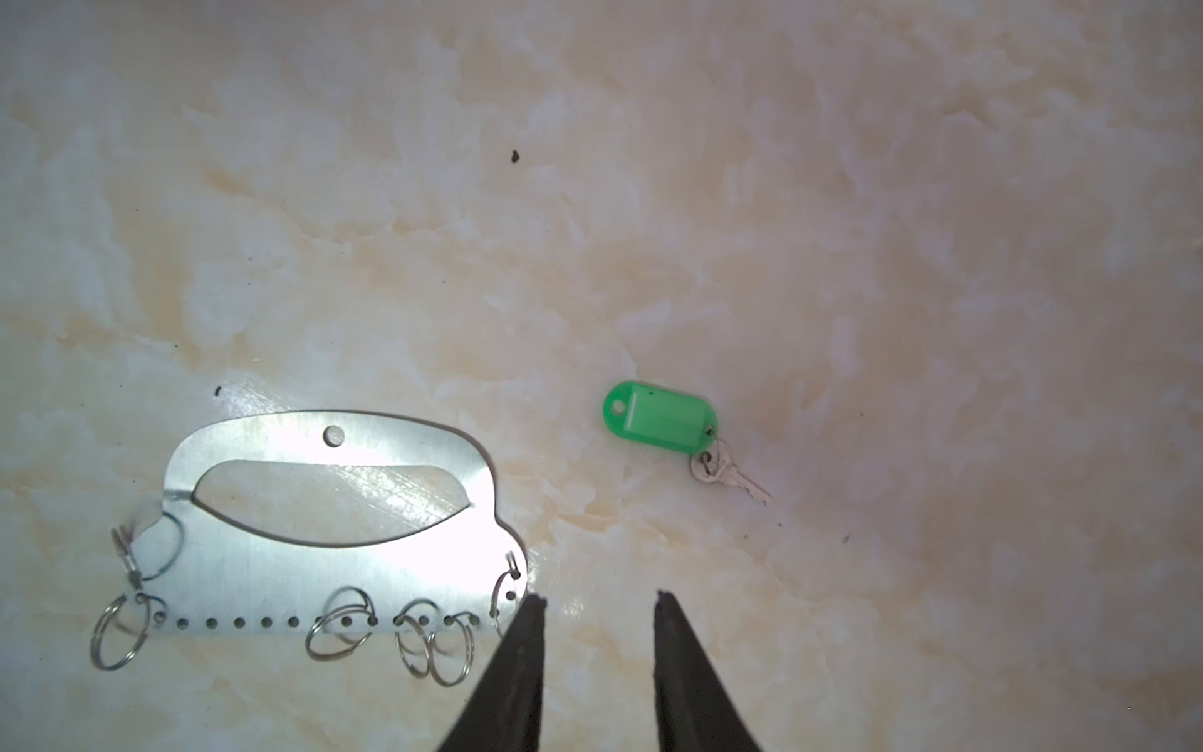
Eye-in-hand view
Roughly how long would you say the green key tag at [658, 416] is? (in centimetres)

4.9 centimetres.

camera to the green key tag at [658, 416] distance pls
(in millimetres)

172 millimetres.

